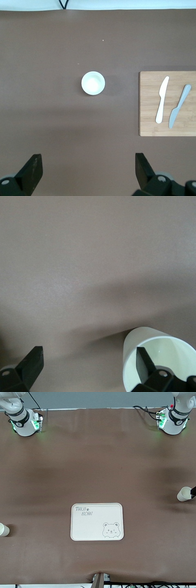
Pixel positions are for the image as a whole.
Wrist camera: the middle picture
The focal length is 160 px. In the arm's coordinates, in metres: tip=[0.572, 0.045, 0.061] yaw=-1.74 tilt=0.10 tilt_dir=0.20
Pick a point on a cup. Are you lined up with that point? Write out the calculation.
Cup: at (159, 346)
Going straight down, the gripper lands at: (94, 338)
Gap right in the picture ≈ 0.093 m
Gap up in the picture ≈ -0.012 m
Picture right, in the arm's axes = (cos(yaw), sin(yaw)) = (cos(-1.74), sin(-1.74)) = (-0.168, -0.986)
Picture up, in the arm's axes = (-sin(yaw), cos(yaw)) = (0.986, -0.168)
Move = gap right × picture right + gap up × picture up = 0.093 × (-0.168, -0.986) + (-0.012) × (0.986, -0.168) = (-0.027, -0.090) m
New position = tip + move = (0.572, 0.045) + (-0.027, -0.090) = (0.545, -0.045) m
Length of the move = √((-0.027)² + (-0.090)²) = 0.094 m
Lined up (within 0.02 m)? 0.094 ≥ 0.02, so no
